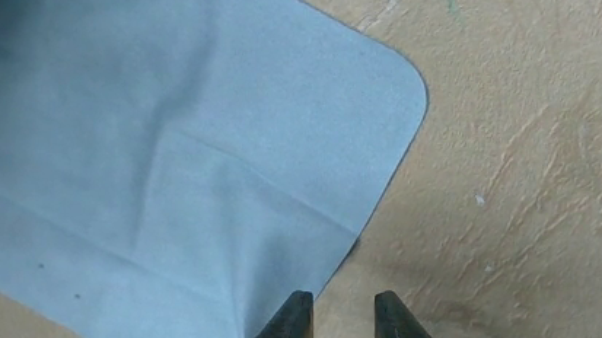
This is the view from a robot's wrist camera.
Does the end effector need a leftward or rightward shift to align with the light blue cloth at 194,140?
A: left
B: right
A

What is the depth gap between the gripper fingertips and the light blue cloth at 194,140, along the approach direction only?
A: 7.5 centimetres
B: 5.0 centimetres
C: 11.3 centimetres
B

